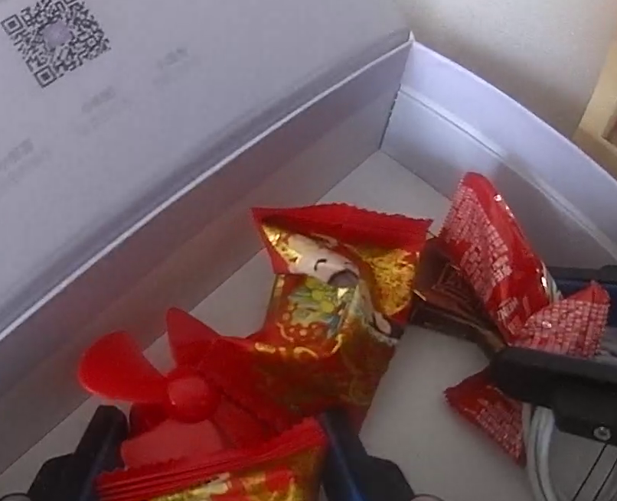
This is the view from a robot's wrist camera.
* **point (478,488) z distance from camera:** 5 inches
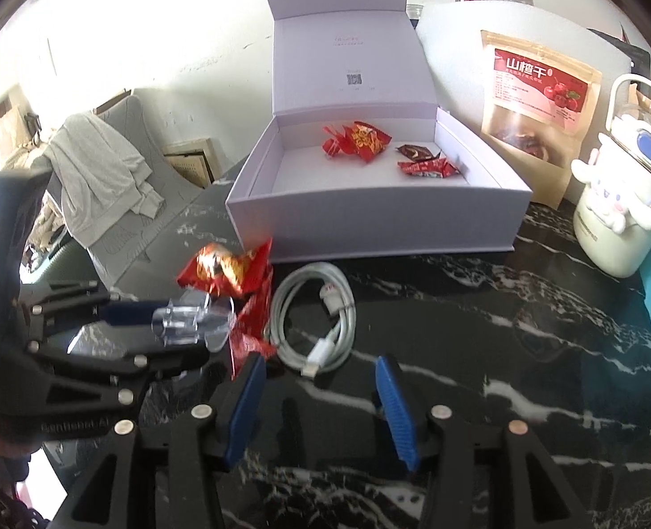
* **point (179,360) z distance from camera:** 5 inches
